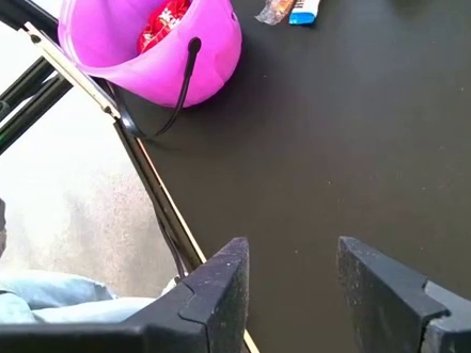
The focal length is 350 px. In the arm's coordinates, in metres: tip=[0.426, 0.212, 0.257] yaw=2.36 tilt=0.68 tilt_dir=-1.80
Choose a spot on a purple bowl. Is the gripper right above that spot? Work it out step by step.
Purple bowl: at (162, 43)
Where the gripper would land: (376, 260)
Offset right in the image ≈ -0.163 m
Offset up in the image ≈ 0.194 m
Image right, in the arm's axes = (cos(yaw), sin(yaw)) = (cos(2.36), sin(2.36)) = (-0.710, 0.704)
Image up, in the arm's axes = (-sin(yaw), cos(yaw)) = (-0.704, -0.710)
Move = offset right × image right + offset up × image up = -0.163 × (-0.710, 0.704) + 0.194 × (-0.704, -0.710) = (-0.021, -0.252) m
New position = tip + move = (0.426, 0.212) + (-0.021, -0.252) = (0.405, -0.040) m
Length of the move = √((-0.021)² + (-0.252)²) = 0.253 m
Lined up (within 0.02 m)? 0.253 ≥ 0.02, so no
